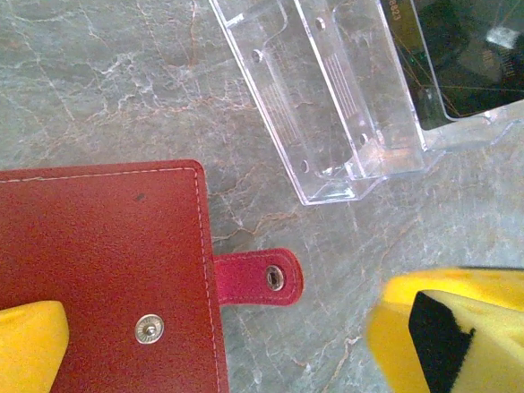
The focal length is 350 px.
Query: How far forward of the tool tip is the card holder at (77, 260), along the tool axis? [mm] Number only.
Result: 12
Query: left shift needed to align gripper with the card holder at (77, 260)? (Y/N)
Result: Y.
